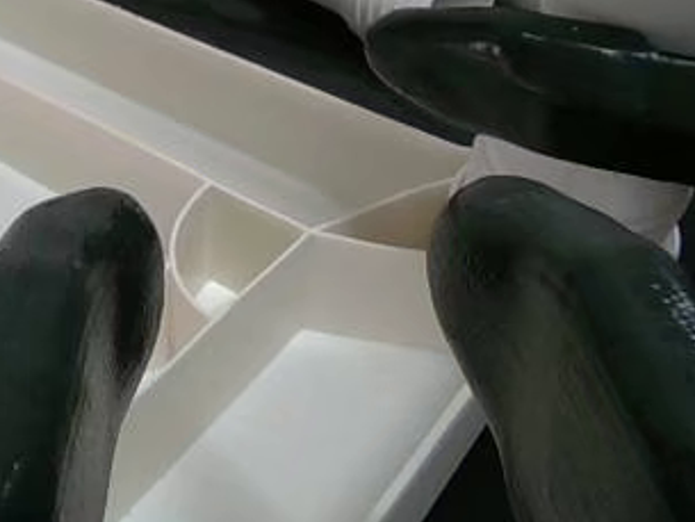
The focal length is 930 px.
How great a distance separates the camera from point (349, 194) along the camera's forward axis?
27.5 cm

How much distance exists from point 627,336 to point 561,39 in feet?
0.340

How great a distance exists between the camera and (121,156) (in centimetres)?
25.1

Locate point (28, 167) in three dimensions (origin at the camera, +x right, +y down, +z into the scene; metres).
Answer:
(-0.097, -0.028, 0.272)

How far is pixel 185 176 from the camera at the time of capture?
9.47 inches

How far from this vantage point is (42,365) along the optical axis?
65 millimetres

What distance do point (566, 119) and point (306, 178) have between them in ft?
0.419

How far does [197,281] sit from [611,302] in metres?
0.181

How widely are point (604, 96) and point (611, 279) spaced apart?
9.5cm

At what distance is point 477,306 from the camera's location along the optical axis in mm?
92

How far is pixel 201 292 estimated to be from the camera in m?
0.241

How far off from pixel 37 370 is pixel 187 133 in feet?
0.807

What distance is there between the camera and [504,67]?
0.164 meters

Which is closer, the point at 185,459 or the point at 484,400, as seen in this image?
the point at 484,400

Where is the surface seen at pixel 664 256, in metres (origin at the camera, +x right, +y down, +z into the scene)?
(0.025, -0.001, 0.078)

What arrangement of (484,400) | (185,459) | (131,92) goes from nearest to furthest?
1. (484,400)
2. (185,459)
3. (131,92)

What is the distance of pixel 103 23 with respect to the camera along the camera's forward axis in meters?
0.306

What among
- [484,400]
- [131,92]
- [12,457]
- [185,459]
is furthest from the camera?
[131,92]

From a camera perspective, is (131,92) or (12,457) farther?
(131,92)

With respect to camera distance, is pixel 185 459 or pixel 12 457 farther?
pixel 185 459

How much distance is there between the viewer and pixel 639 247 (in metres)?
0.078

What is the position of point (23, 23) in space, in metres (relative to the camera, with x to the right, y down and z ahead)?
(-0.121, -0.088, 0.327)

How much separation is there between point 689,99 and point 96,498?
125 millimetres
